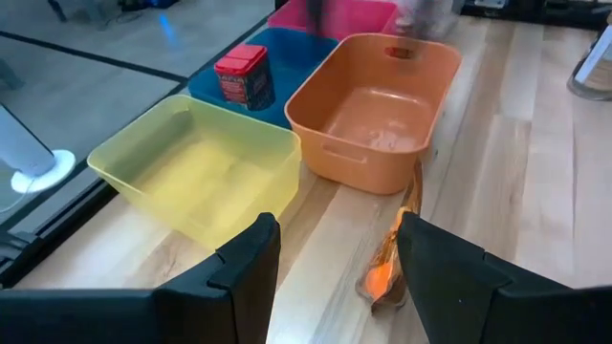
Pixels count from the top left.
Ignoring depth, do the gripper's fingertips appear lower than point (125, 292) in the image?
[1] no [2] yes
1
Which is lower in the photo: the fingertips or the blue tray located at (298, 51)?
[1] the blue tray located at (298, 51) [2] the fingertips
2
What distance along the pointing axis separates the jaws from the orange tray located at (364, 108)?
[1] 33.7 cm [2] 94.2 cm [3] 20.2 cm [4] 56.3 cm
1
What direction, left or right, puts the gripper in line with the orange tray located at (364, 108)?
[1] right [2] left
1
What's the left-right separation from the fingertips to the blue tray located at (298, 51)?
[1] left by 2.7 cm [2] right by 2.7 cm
1
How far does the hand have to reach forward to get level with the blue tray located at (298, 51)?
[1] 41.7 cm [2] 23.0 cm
1
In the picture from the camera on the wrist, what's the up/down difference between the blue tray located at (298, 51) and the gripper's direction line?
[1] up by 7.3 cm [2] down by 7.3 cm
1
